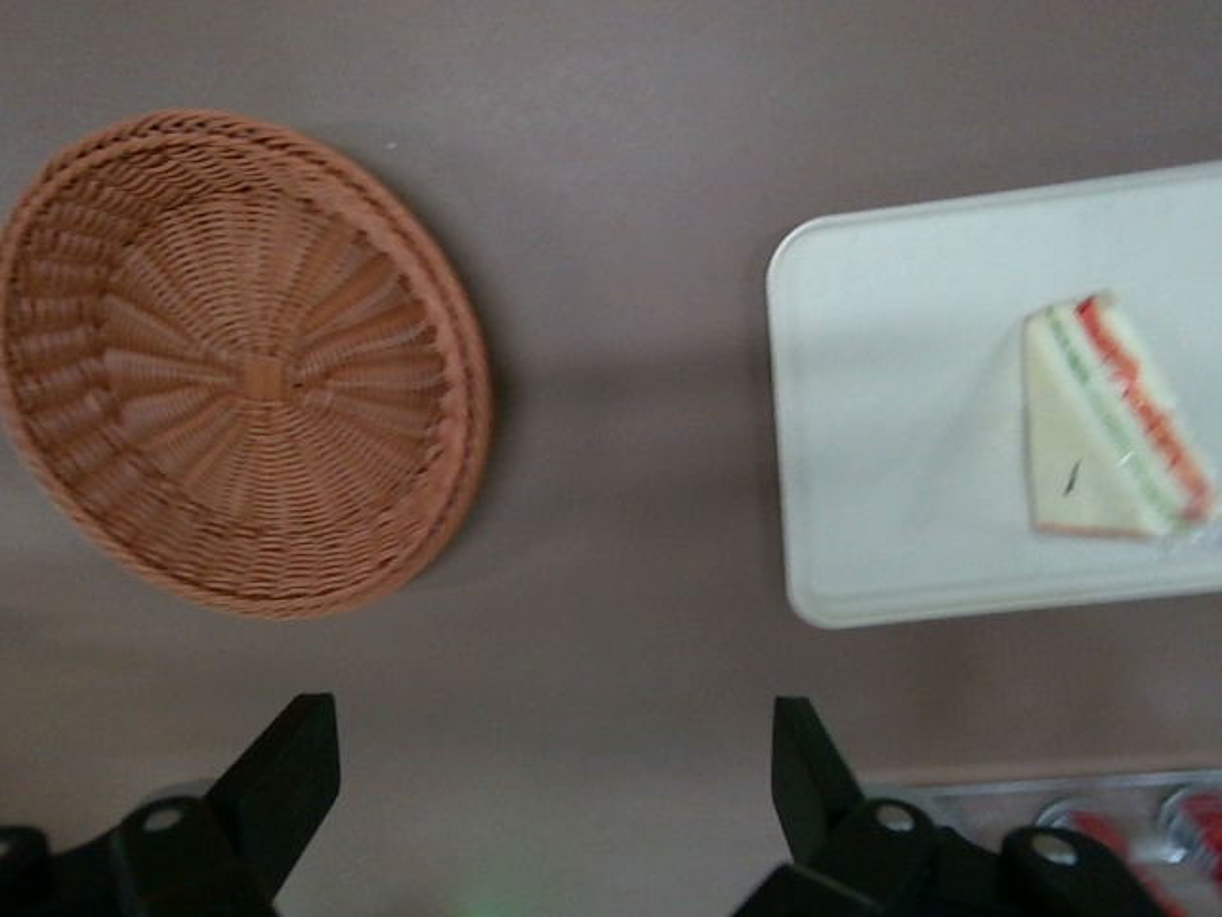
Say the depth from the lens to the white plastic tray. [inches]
About 17.7 inches.
